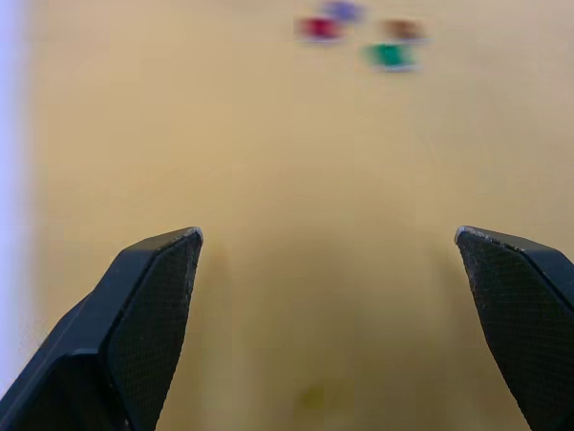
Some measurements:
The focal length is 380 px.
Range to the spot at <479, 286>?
0.09 m.
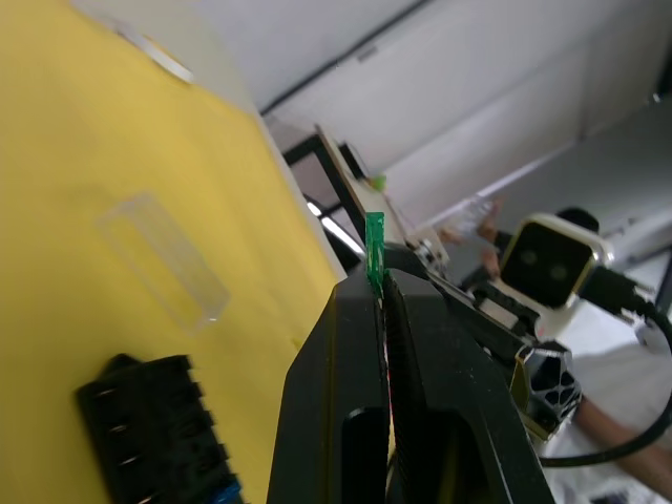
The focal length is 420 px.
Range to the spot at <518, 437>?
0.06 m.
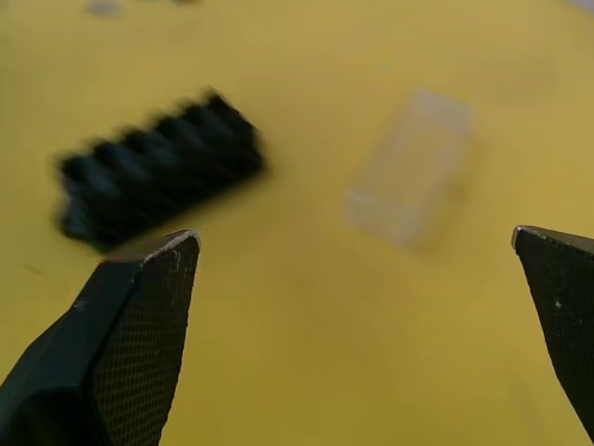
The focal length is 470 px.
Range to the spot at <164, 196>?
0.22 m.
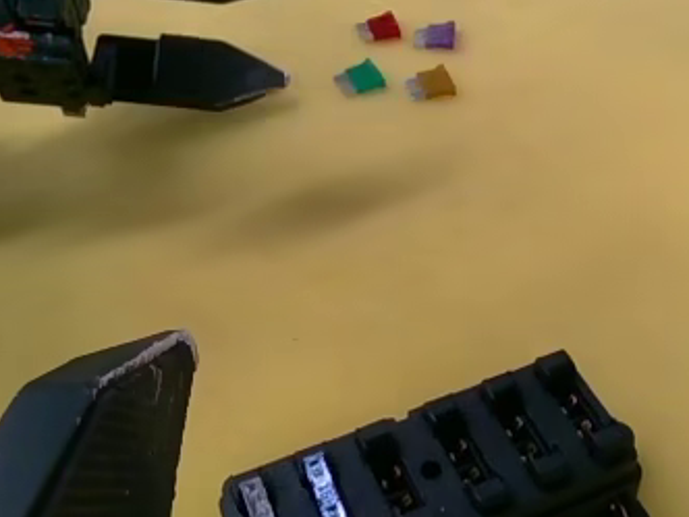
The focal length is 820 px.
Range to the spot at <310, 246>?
0.28 m.
